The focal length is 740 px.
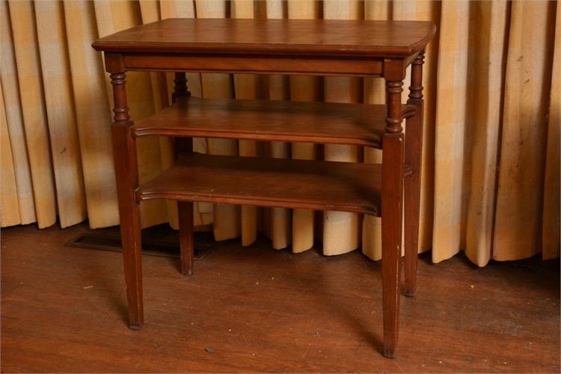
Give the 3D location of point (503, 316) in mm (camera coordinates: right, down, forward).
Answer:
(650, 376, 2148)

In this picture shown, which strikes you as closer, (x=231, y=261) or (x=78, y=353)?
(x=78, y=353)

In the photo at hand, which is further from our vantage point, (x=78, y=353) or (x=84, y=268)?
(x=84, y=268)

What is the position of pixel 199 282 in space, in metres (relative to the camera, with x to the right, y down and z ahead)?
(-0.26, 0.31, 2.41)

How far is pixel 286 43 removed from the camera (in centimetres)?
178

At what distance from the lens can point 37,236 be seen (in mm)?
2824

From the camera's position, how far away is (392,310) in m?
1.93

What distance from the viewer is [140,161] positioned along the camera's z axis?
2.75 metres

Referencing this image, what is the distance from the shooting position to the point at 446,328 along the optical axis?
2092 mm

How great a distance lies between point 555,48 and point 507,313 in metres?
0.79

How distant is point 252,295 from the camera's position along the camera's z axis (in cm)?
231

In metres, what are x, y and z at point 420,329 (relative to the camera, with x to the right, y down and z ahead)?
(0.40, 0.40, 2.09)

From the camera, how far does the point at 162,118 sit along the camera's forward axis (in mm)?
2064

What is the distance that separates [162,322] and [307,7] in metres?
1.09

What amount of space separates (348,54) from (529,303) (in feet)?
3.29

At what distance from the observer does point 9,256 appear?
2.65m

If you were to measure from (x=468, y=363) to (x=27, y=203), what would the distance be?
182cm

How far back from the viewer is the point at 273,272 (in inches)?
96.7

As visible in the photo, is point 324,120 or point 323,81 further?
point 323,81

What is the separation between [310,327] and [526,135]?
0.91 metres
